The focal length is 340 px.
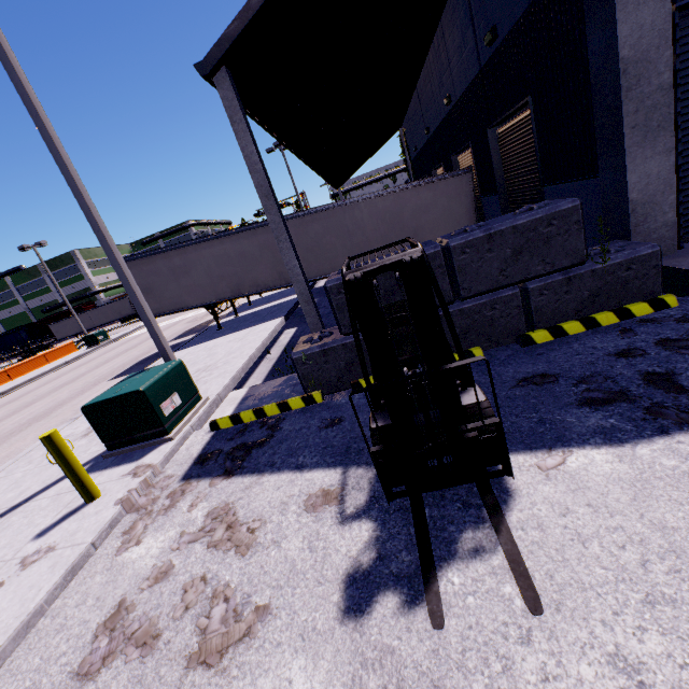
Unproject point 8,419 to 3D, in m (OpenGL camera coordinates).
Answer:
(-13.99, -3.11, -14.33)

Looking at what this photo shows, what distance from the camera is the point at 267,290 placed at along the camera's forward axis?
15016 mm

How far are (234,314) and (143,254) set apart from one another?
542cm

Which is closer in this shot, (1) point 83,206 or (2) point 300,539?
(2) point 300,539

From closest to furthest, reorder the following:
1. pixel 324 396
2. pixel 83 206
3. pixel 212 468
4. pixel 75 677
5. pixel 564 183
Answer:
1. pixel 75 677
2. pixel 212 468
3. pixel 324 396
4. pixel 83 206
5. pixel 564 183

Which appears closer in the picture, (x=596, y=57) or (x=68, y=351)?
(x=596, y=57)

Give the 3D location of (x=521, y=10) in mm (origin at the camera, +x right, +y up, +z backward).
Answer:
(3713, 7008, -7223)

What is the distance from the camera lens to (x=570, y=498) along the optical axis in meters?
2.81

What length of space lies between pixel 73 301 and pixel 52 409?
69.4 meters

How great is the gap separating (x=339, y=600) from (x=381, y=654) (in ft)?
1.65

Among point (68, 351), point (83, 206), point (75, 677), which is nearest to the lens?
point (75, 677)

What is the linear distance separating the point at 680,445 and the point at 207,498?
500 cm

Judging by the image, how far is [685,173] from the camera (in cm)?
573

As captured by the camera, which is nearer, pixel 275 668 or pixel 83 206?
pixel 275 668

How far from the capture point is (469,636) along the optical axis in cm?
218

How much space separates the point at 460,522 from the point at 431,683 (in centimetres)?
113

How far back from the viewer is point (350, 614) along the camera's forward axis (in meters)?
2.55

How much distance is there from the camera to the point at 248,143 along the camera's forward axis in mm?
5844

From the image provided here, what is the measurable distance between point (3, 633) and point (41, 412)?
13129 millimetres

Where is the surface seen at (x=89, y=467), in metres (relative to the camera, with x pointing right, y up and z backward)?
(-4.61, -2.23, -6.24)

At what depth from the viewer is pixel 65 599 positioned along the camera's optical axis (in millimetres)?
3643

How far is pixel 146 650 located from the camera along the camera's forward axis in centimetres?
281

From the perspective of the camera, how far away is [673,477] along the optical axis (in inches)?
106
